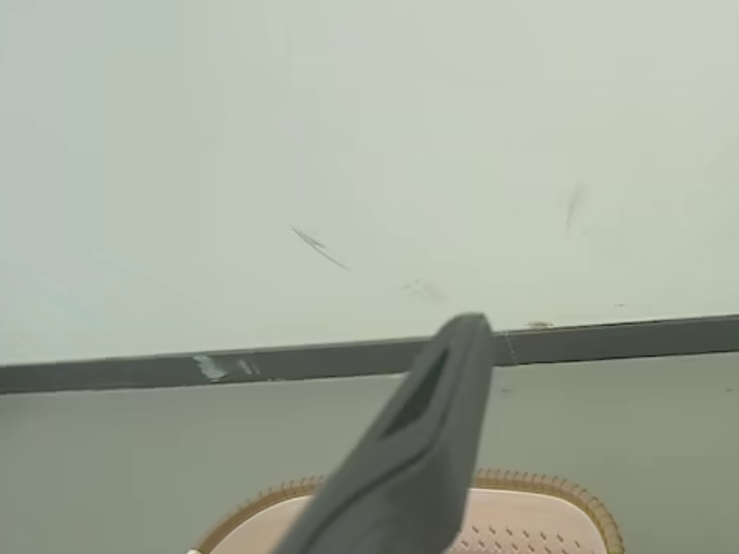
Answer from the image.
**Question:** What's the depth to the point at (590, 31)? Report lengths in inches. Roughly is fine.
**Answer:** around 21 inches

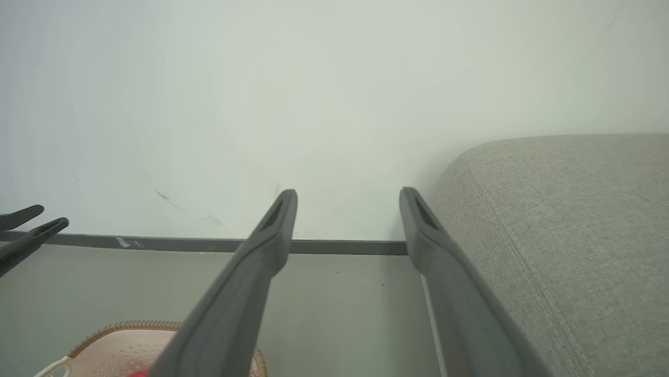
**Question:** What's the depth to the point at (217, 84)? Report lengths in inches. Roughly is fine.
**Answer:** around 16 inches

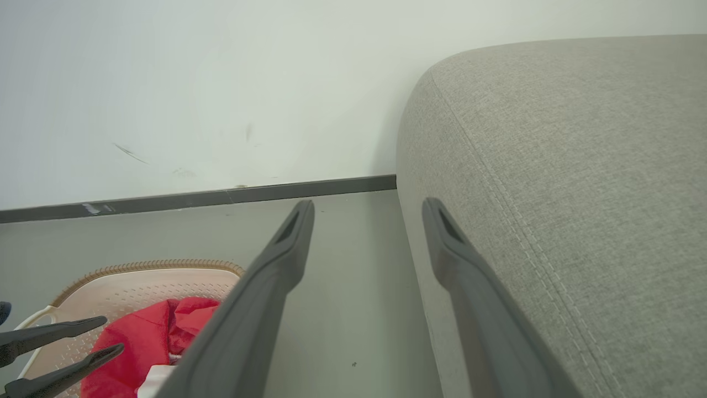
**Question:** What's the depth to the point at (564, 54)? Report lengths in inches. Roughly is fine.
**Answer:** around 11 inches

